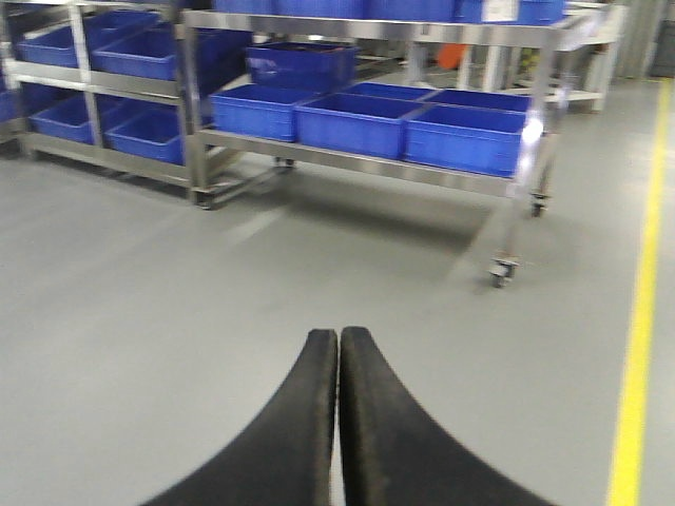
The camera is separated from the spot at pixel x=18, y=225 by 2047 mm.
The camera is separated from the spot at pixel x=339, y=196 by 2753 mm.
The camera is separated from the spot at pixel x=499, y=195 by 1858 mm.
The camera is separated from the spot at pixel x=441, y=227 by 2427 mm.
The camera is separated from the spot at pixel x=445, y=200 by 2715 mm.
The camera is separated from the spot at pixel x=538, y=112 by 1682 mm.
